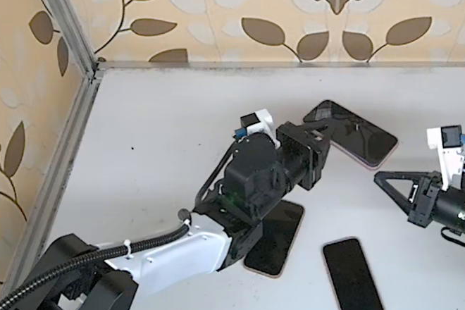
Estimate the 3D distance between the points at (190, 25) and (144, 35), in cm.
11.5
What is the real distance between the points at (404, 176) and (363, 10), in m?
0.498
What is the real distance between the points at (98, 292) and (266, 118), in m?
0.407
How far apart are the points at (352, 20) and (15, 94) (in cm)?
70.1
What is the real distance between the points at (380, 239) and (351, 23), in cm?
49.5
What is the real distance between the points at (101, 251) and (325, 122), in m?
0.407
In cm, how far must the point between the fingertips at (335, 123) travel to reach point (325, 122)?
1.8
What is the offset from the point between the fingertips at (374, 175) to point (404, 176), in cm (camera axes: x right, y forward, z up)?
3.9, -3.5, 0.3
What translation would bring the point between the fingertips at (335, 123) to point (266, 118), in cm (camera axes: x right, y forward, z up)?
-10.8, -1.1, 0.8
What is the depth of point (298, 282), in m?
0.908
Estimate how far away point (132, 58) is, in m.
1.259
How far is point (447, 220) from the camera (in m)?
0.726
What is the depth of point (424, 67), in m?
1.212
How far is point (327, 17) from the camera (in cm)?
116.3
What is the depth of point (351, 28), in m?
1.184
